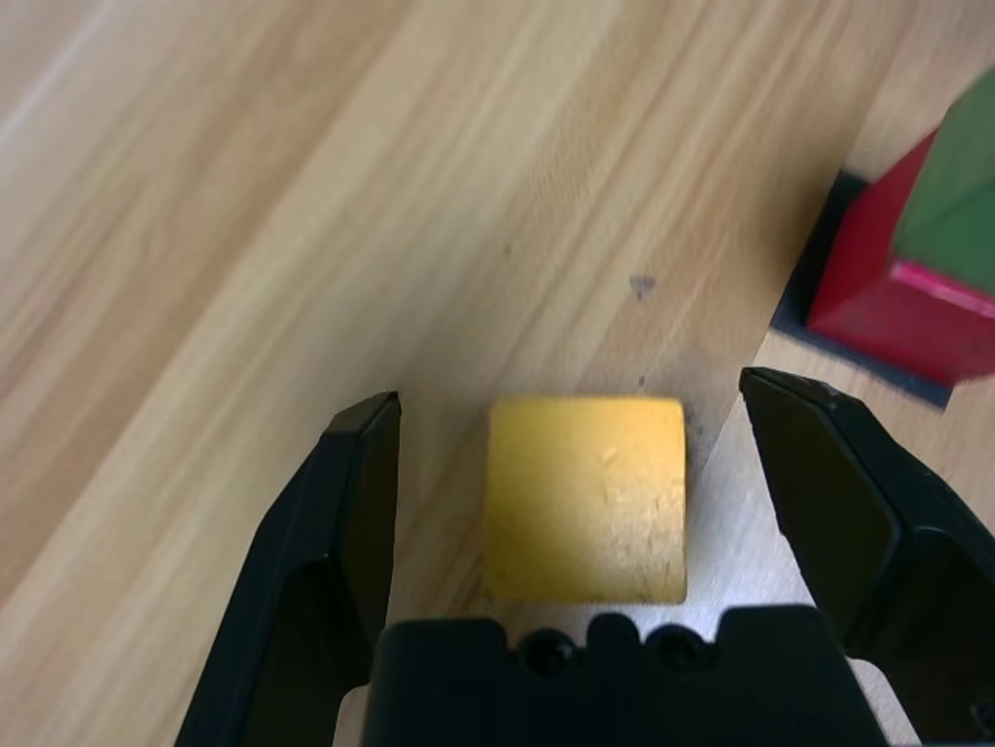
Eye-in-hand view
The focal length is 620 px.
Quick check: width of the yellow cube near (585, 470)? About 3.9 centimetres.
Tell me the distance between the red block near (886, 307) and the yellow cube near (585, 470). About 8.4 centimetres.
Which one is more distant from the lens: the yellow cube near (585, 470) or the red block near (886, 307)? The red block.
